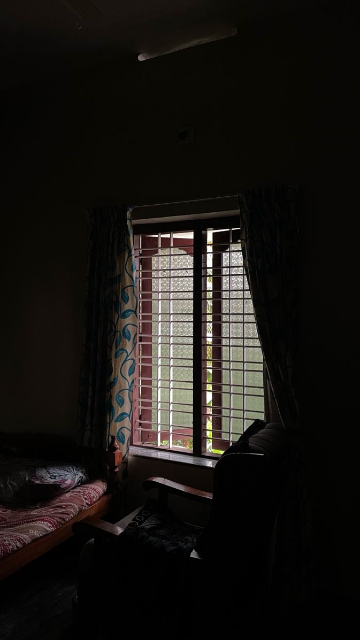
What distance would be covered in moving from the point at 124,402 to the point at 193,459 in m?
0.58

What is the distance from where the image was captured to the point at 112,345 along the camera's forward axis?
294 centimetres

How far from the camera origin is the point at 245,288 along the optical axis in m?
2.77

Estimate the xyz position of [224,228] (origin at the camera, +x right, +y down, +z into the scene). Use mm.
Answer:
(284, -589, 2851)

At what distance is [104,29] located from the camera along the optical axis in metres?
2.70

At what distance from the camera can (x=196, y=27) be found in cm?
265

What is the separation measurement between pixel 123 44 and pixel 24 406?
8.60ft

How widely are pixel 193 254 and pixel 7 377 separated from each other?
177 centimetres

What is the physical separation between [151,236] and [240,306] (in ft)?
2.79

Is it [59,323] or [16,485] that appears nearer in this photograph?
[16,485]

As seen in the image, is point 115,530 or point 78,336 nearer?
point 115,530

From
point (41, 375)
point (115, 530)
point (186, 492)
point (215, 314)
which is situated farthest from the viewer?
point (41, 375)

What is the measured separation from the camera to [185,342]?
2965 mm

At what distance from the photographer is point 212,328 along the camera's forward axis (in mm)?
2951

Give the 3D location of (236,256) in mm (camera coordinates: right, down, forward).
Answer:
(354, -402, 2812)

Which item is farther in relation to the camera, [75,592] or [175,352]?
[175,352]

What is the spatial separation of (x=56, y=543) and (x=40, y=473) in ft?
1.49

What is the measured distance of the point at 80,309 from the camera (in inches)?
126

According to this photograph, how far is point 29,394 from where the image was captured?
339 centimetres

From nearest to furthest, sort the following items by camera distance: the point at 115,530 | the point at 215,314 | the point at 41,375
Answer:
the point at 115,530 < the point at 215,314 < the point at 41,375

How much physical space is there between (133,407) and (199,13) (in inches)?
96.7

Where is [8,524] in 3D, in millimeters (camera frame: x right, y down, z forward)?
(-869, 1037, 2267)

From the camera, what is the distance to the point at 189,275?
9.96 ft
